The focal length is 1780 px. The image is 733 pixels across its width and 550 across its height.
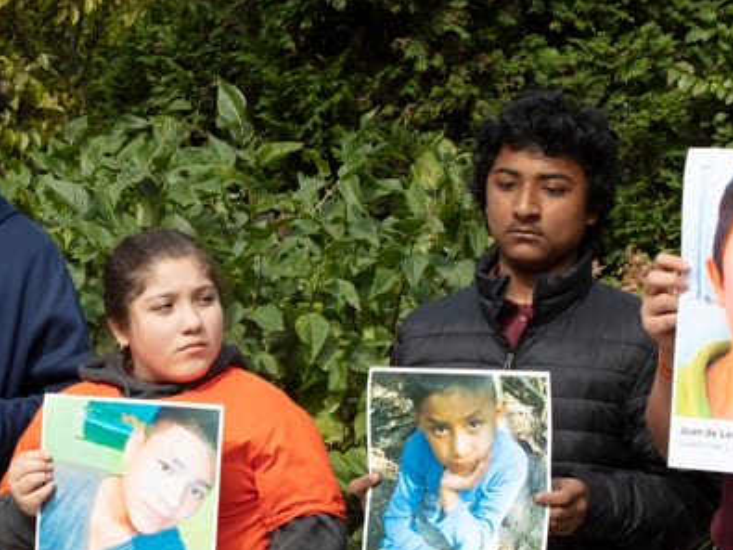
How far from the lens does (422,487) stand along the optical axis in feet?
10.6

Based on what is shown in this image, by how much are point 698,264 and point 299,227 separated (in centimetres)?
258

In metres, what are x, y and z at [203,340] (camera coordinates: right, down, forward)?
(-0.29, 0.12, 3.19)

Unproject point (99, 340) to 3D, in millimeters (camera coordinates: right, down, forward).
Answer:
(-797, 196, 5269)

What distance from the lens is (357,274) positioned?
5.23 metres

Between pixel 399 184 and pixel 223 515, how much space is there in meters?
2.55

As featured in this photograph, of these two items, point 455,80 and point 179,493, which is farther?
point 455,80

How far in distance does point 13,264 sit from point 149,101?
24.1 ft

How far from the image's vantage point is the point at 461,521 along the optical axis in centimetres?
321

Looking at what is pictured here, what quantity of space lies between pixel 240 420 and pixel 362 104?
7757mm

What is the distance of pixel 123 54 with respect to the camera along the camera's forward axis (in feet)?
36.3

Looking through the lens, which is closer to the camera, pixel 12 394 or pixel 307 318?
pixel 12 394

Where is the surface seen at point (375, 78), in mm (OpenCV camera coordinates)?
(54, -1188, 10843)

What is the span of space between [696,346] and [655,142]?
745 centimetres

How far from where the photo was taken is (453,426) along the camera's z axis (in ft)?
10.5

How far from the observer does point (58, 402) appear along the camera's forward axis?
313 cm

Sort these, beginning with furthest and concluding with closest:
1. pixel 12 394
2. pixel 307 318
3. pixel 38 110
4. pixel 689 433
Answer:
pixel 38 110 → pixel 307 318 → pixel 12 394 → pixel 689 433

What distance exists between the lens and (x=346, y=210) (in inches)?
219

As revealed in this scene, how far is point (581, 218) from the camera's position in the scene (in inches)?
138

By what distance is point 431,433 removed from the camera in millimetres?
3222

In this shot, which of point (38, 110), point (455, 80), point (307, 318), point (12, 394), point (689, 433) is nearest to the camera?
point (689, 433)

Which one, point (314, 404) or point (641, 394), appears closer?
point (641, 394)

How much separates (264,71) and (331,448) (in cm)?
597
